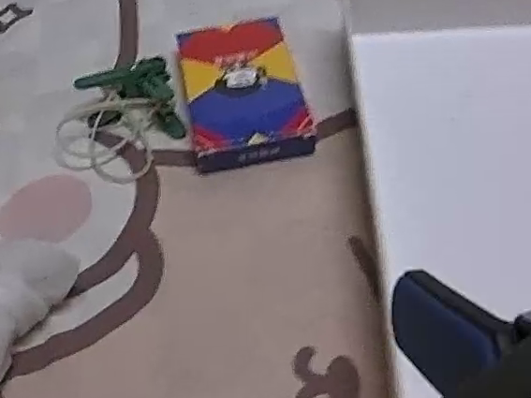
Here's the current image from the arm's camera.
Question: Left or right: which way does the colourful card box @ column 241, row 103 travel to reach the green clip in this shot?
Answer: left

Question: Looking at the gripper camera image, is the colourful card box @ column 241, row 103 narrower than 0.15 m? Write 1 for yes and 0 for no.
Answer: 1

